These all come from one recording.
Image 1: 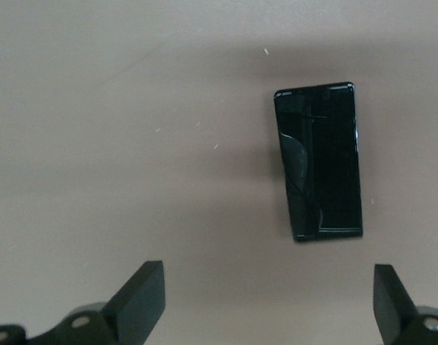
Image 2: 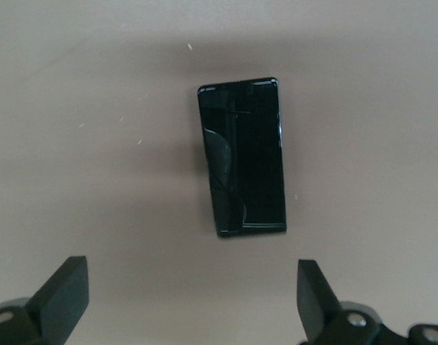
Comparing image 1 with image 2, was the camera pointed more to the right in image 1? no
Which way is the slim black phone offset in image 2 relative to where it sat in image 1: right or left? left
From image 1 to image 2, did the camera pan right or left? right
